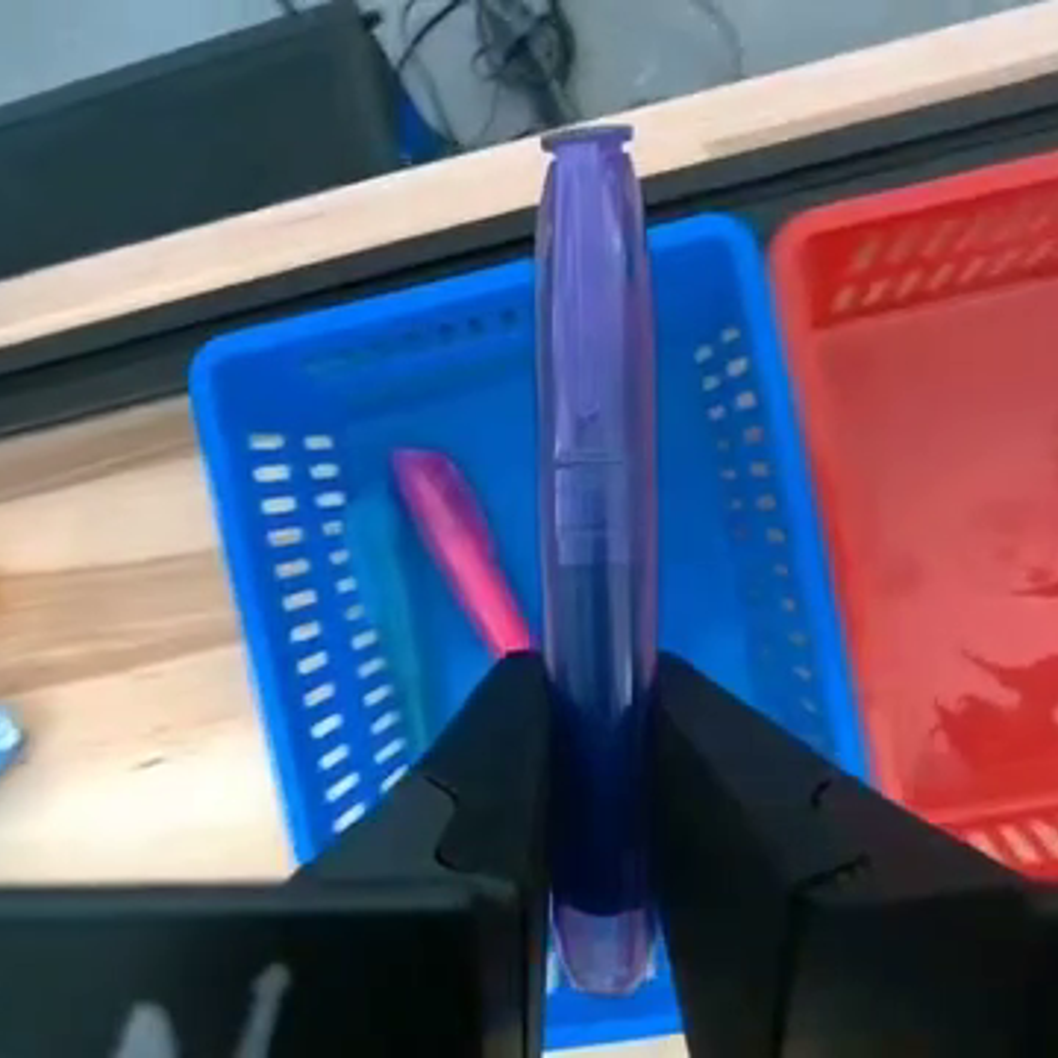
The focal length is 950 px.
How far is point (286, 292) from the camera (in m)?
0.23
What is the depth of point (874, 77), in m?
0.22
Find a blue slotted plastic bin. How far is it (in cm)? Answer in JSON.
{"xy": [345, 383], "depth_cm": 21.2}
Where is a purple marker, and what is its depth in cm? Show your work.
Location: (595, 251)
Edge pixels: (592, 127), (604, 994)
Size in the image = sqrt((604 - 592)^2 + (994 - 127)^2) = 867 px
True size ≈ 8.7 cm
Distance = focal length * true size / size in the image = 950 * 8.7 / 867 = 9.5 cm
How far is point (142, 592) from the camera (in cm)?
25.4
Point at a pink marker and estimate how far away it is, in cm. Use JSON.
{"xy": [436, 495], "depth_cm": 23.2}
